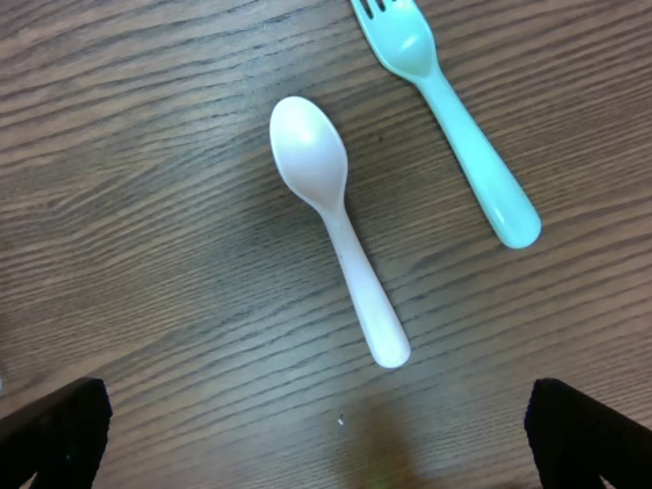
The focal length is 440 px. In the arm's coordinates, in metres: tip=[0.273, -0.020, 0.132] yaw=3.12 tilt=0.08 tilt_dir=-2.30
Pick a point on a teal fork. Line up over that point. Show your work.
Teal fork: pixel (394, 26)
Where the gripper would land: (298, 212)
Error right in the picture ≈ 0.042 m
Error up in the picture ≈ 0.086 m
Picture right, in the arm's axes = (cos(yaw), sin(yaw)) = (cos(3.12), sin(3.12)) = (-1.000, 0.022)
Picture up, in the arm's axes = (-sin(yaw), cos(yaw)) = (-0.022, -1.000)
Move = error right × picture right + error up × picture up = 0.042 × (-1.000, 0.022) + 0.086 × (-0.022, -1.000) = (-0.044, -0.085) m
Goal = tip + move = (0.273, -0.020) + (-0.044, -0.085) = (0.229, -0.105) m
Length of the move = √((-0.044)² + (-0.085)²) = 0.096 m
Lined up already (within 0.02 m)? 0.096 ≥ 0.02, so no
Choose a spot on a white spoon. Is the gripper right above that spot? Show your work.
White spoon: pixel (310, 156)
Where the gripper would land: (298, 212)
Error right in the picture ≈ 0.006 m
Error up in the picture ≈ 0.031 m
Picture right, in the arm's axes = (cos(yaw), sin(yaw)) = (cos(3.12), sin(3.12)) = (-1.000, 0.022)
Picture up, in the arm's axes = (-sin(yaw), cos(yaw)) = (-0.022, -1.000)
Move = error right × picture right + error up × picture up = 0.006 × (-1.000, 0.022) + 0.031 × (-0.022, -1.000) = (-0.007, -0.031) m
Goal = tip + move = (0.273, -0.020) + (-0.007, -0.031) = (0.266, -0.051) m
Length of the move = √((-0.007)² + (-0.031)²) = 0.032 m
Lined up (within 0.02 m)? 0.032 ≥ 0.02, so no
